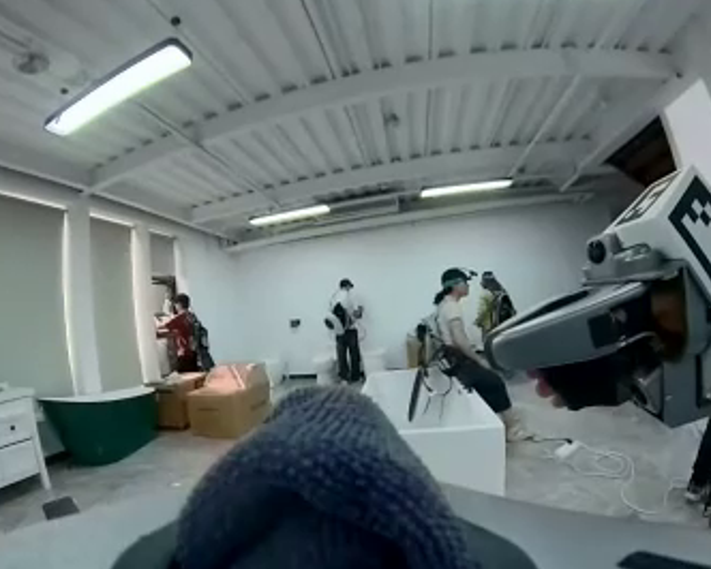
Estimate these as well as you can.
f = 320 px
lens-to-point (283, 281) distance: 483 centimetres.
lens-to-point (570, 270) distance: 413 centimetres.
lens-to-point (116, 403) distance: 219 centimetres.
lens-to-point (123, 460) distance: 208 centimetres.
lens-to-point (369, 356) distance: 452 centimetres.
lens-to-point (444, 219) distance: 456 centimetres.
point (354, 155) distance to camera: 343 centimetres.
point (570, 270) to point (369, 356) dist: 304 centimetres.
